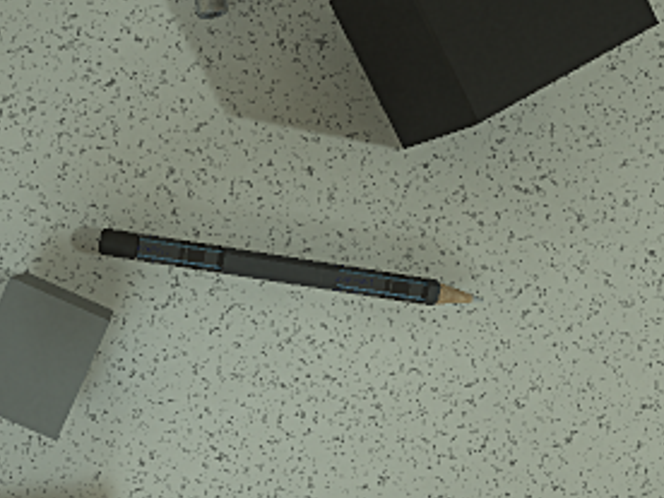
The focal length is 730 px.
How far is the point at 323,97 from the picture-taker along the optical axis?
0.230 m

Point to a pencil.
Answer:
(280, 268)

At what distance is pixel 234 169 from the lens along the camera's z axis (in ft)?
0.734

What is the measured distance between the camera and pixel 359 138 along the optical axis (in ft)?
0.766

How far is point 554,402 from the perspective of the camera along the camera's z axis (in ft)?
0.825

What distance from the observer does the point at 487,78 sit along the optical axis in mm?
190

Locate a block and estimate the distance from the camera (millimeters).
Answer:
(34, 354), 182 millimeters
